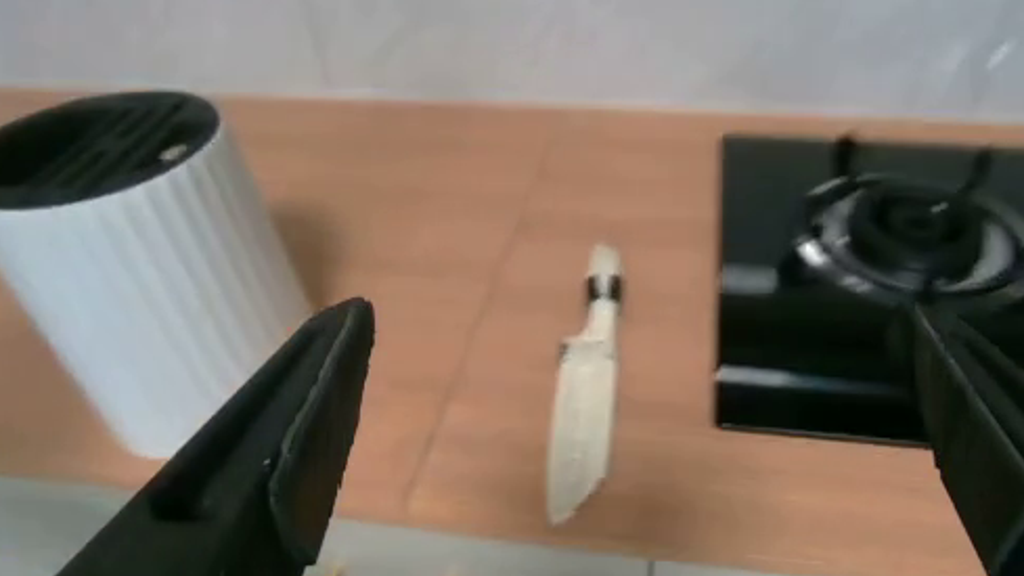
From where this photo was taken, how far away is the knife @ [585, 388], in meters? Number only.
0.470
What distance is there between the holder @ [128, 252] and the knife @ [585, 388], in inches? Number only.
11.0
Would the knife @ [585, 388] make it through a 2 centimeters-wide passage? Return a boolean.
False
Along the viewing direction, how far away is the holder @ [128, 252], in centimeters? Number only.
37.0
